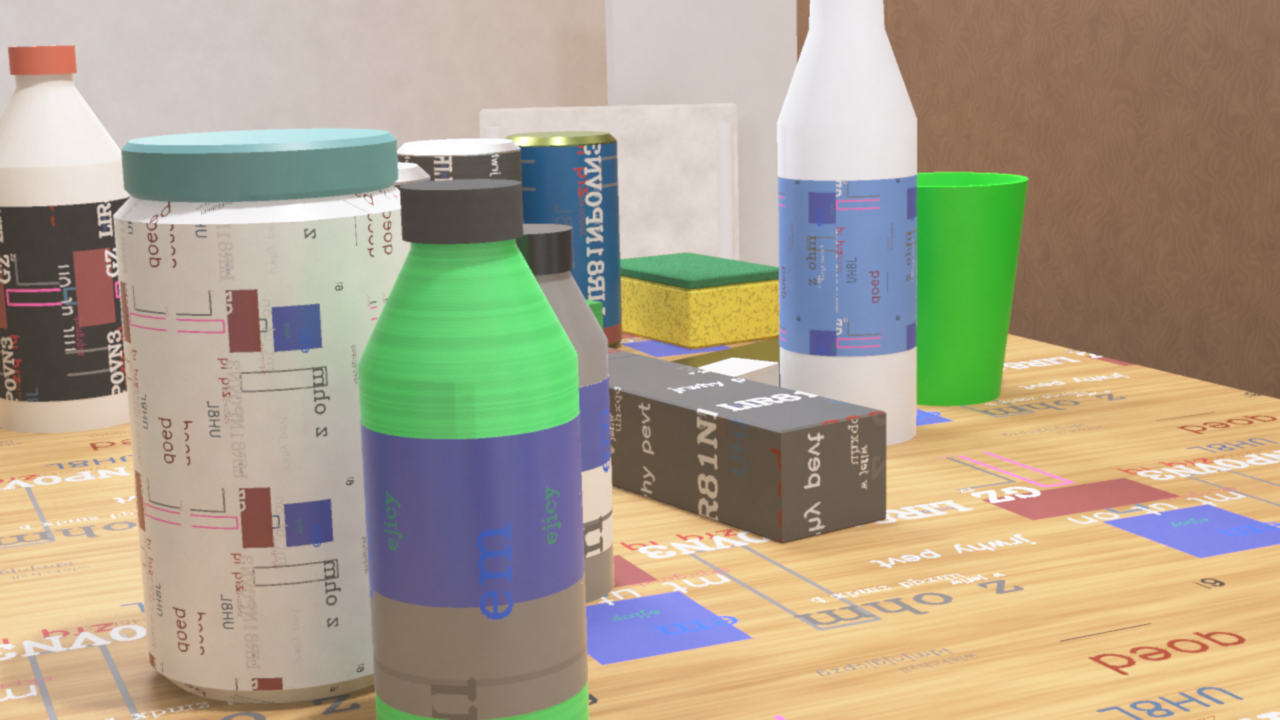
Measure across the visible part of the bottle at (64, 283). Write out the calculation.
Physical size ~ 18.0 cm
Endpoints: (64, 431), (65, 45)
Size in pixels = sqrt((65 - 64)**2 + (431 - 45)**2) = 386 px
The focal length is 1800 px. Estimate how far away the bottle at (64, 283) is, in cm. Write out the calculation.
Distance from the camera = focal length * physical size / size in pixels = 1800 * 18.0 / 386 = 83.9 cm
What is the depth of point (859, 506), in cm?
65.2
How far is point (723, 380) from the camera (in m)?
0.717
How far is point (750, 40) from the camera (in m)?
3.052
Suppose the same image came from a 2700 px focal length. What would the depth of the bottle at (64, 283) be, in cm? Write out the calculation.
Distance from the camera = focal length * physical size / size in pixels = 2700 * 18.0 / 386 = 125.9 cm
